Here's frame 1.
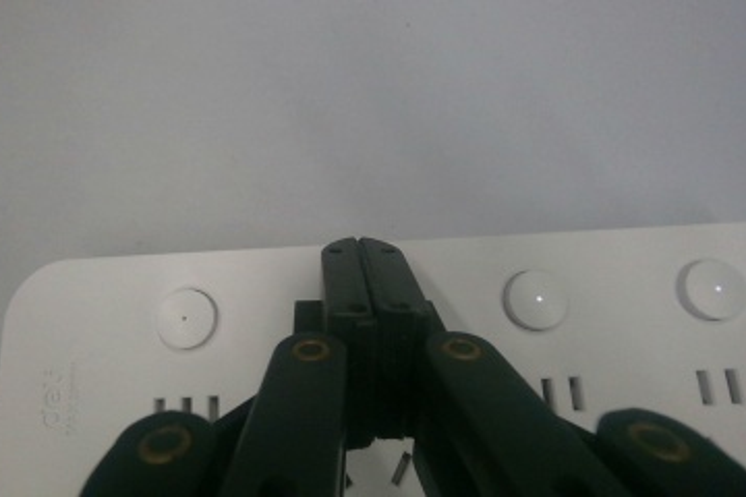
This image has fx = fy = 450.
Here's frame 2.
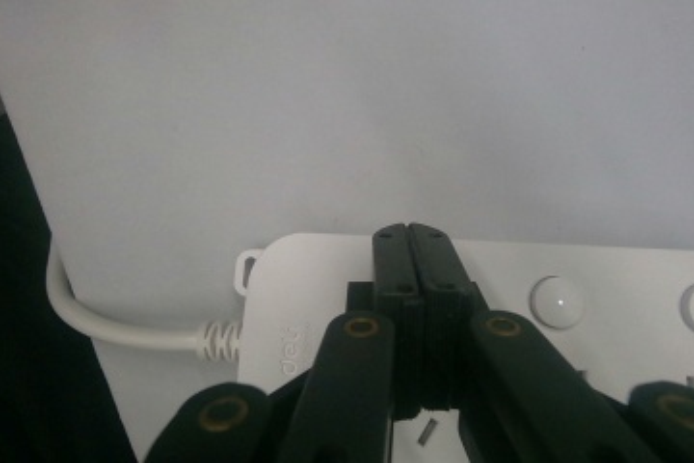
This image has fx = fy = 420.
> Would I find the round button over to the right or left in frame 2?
Right
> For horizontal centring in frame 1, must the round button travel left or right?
Left
